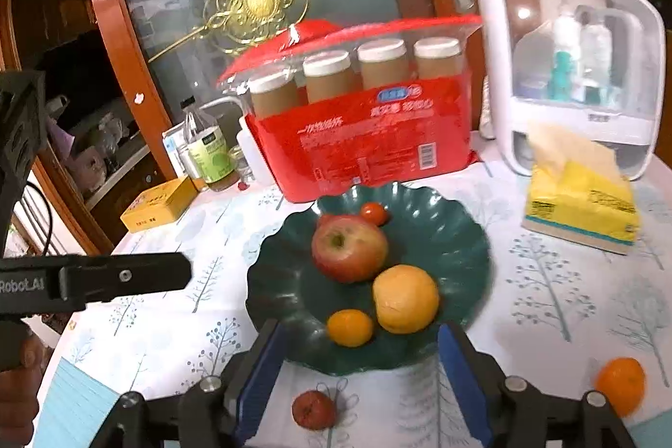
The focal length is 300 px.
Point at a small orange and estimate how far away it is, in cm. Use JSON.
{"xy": [348, 328], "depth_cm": 22.5}
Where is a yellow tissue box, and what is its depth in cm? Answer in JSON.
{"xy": [159, 205], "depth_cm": 47.3}
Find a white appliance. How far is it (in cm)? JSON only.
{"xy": [529, 81], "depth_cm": 27.9}
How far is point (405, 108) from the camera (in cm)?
31.7
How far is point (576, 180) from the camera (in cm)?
23.6
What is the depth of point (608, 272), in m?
0.222
